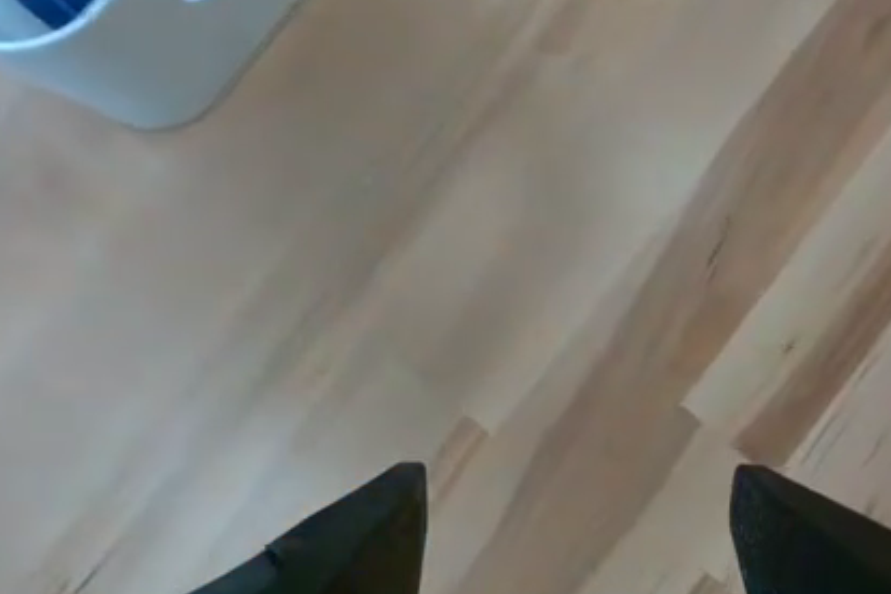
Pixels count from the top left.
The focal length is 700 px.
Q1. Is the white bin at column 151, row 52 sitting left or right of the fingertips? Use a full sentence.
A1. To line up with the white bin at column 151, row 52, the gripper must shift left.

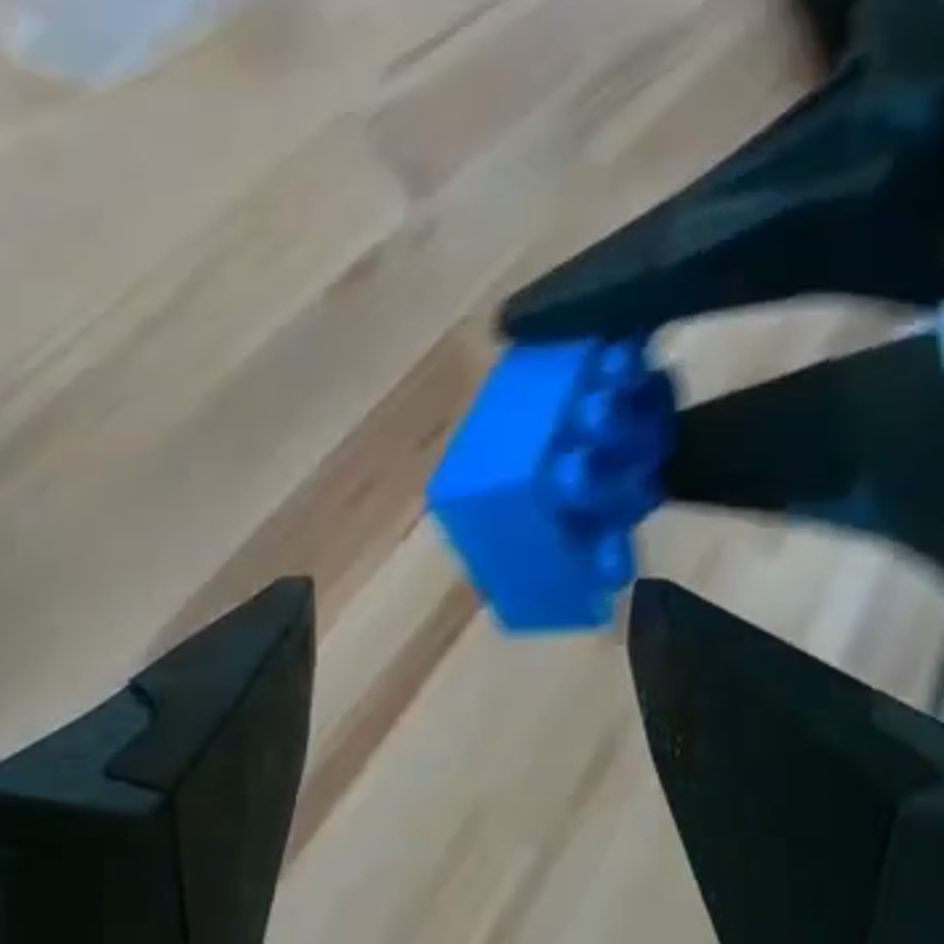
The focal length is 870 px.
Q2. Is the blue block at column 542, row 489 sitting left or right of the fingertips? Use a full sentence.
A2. To line up with the blue block at column 542, row 489, the gripper must shift right.

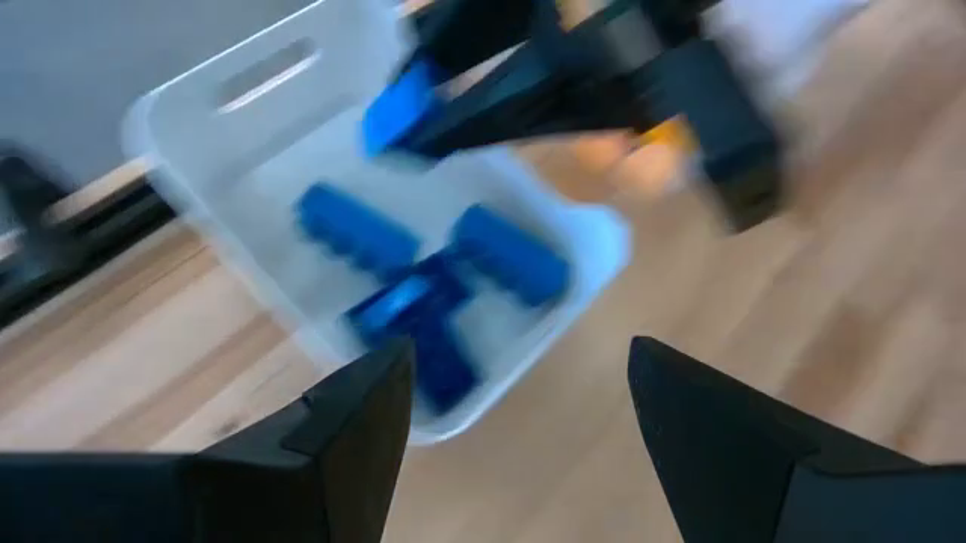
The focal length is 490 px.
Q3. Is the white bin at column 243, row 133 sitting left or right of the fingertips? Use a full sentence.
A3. To line up with the white bin at column 243, row 133, the gripper must shift left.

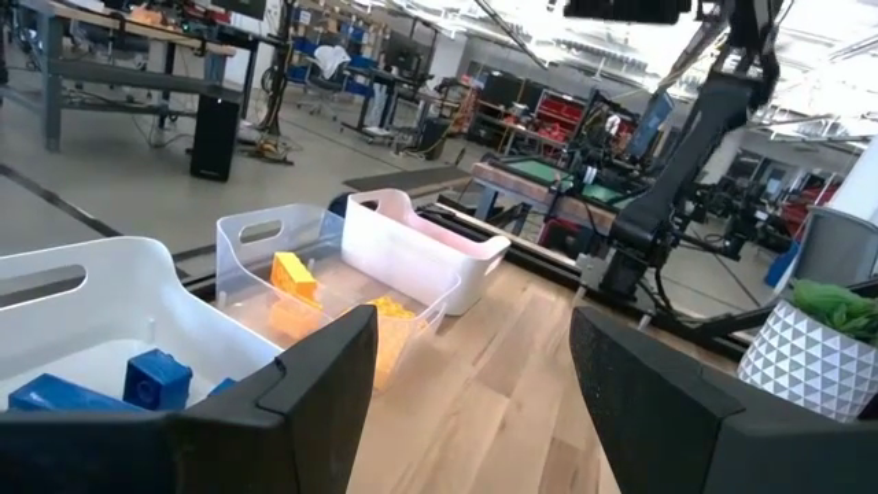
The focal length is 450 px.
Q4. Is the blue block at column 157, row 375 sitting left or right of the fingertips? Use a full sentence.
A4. To line up with the blue block at column 157, row 375, the gripper must shift left.

